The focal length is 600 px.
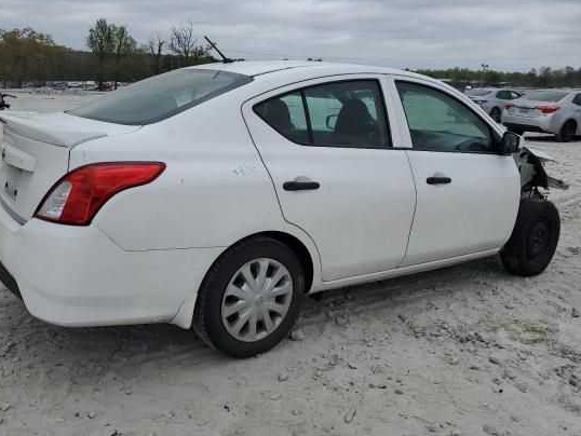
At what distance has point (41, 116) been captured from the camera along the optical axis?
3547 millimetres

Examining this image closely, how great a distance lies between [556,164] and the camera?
11.9 m

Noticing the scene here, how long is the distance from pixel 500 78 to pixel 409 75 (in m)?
59.9

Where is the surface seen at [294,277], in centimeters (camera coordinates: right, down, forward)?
(2, 34, 339)

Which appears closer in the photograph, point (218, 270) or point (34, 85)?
point (218, 270)

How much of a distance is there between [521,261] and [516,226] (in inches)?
12.0

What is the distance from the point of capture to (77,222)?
8.71 feet

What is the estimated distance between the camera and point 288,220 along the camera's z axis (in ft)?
10.6

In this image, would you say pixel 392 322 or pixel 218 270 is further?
pixel 392 322

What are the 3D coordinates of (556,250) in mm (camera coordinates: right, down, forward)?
(2559, 316, 5867)

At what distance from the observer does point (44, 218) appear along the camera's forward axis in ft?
9.02

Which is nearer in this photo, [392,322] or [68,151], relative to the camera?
[68,151]

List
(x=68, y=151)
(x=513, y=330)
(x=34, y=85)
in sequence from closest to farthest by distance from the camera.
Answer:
(x=68, y=151), (x=513, y=330), (x=34, y=85)

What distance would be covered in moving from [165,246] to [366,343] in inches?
57.9

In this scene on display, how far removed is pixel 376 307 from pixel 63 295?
7.36 feet

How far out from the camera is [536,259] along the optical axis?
501cm

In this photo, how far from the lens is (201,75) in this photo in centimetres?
374

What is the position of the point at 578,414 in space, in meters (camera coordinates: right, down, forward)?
(1.42, 0.97, 3.03)

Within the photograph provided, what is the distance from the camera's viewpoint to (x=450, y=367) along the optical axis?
3419 millimetres

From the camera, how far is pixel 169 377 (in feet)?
10.3

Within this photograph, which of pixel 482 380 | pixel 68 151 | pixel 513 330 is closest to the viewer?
pixel 68 151

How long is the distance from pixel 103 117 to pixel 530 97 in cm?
1642

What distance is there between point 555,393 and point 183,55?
4254 cm
